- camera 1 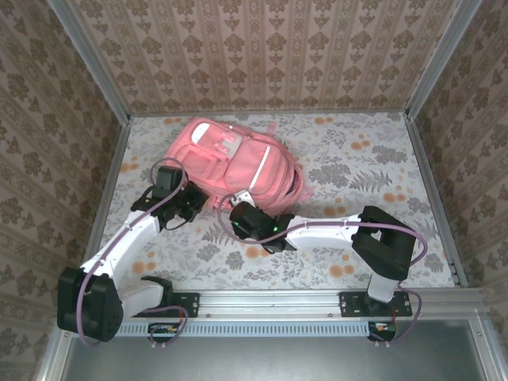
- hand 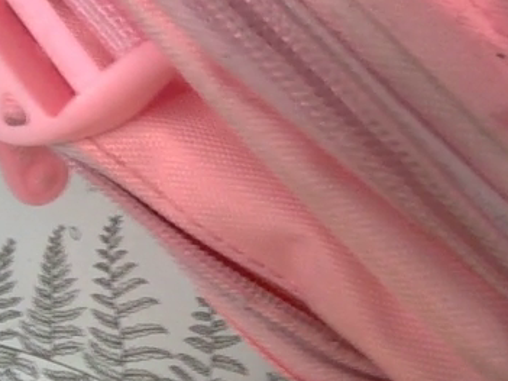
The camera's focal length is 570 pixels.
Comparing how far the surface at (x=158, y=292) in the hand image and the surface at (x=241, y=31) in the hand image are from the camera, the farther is the surface at (x=158, y=292) in the hand image.
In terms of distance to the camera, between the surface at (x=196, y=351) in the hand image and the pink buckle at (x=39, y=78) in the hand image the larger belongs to the surface at (x=196, y=351) in the hand image.
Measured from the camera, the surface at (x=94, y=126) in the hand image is 84 millimeters away.
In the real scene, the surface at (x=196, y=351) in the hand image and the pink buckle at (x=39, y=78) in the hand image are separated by 113 millimeters, point to point.
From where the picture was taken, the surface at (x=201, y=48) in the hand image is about 78 millimeters away.
